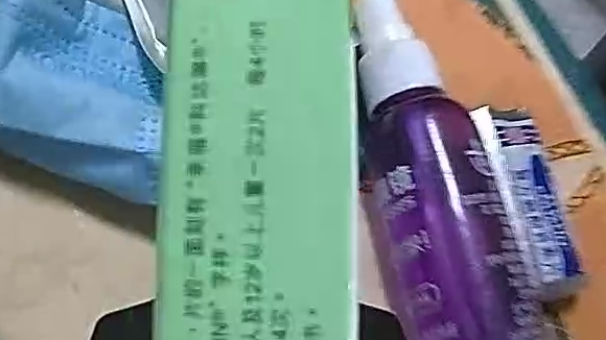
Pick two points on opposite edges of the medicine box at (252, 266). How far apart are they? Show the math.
True size: about 1.8 cm
Edges: (158, 264), (355, 270)
Apparent size = sqrt((355 - 158)^2 + (270 - 264)^2) = 197 px
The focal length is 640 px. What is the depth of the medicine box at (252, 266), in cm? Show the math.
Distance = focal length * true size / apparent size = 640 * 1.8 / 197 = 5.8 cm
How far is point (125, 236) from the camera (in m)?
0.153
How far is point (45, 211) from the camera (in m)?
0.151
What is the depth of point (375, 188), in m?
0.160
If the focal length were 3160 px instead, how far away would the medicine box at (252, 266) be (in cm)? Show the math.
Distance = focal length * true size / apparent size = 3160 * 1.8 / 197 = 28.9 cm
